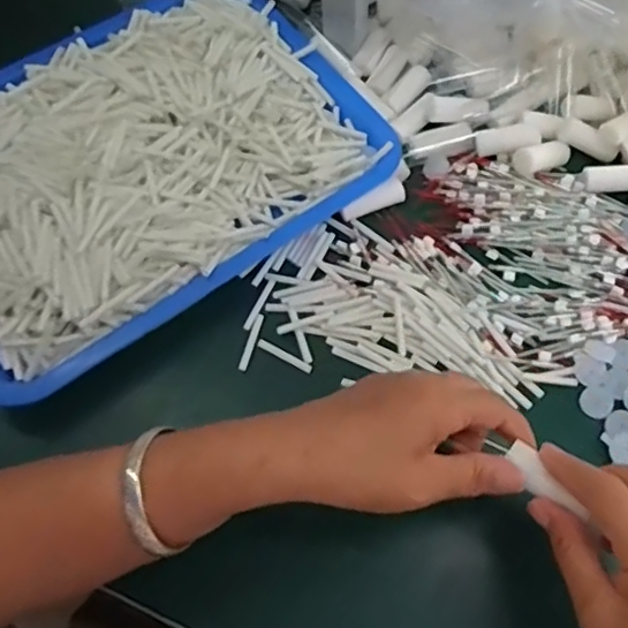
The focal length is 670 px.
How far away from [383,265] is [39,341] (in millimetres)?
228

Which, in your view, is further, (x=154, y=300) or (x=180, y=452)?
(x=154, y=300)

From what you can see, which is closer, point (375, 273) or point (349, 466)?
point (349, 466)

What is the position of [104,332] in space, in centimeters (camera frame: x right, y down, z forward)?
(-13.3, 0.9, 45.4)

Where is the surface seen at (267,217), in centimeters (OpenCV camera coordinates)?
(-3.3, -7.3, 50.0)

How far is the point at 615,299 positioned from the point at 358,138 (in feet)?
0.74

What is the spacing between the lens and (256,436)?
13.15 inches

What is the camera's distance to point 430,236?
49.2cm

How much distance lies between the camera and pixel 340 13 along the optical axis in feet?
1.71

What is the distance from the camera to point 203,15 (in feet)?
1.72

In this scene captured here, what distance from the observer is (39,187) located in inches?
17.93

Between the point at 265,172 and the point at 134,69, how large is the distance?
126mm

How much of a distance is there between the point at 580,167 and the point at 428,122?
4.99 inches

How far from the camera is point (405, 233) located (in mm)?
496

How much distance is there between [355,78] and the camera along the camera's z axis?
0.53m

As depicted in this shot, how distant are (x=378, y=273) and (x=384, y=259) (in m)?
0.01

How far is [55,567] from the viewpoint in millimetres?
347

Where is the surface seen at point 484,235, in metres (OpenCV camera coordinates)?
(0.128, -0.059, 0.486)

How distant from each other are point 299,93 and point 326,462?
0.31m

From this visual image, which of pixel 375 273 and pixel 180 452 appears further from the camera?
pixel 375 273

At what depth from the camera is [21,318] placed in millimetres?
445
